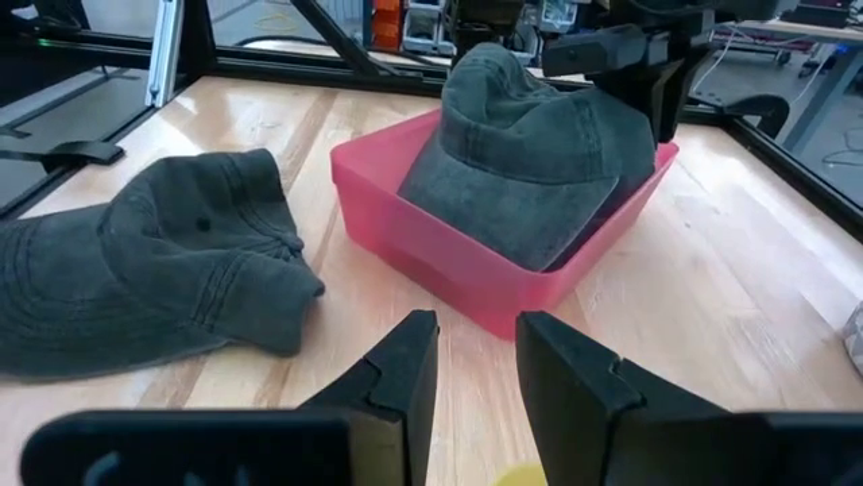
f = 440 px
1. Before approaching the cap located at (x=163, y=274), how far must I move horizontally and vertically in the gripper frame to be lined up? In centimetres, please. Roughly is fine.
Left by 15 centimetres / down by 4 centimetres
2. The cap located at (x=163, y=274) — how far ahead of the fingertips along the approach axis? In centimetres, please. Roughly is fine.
11 centimetres
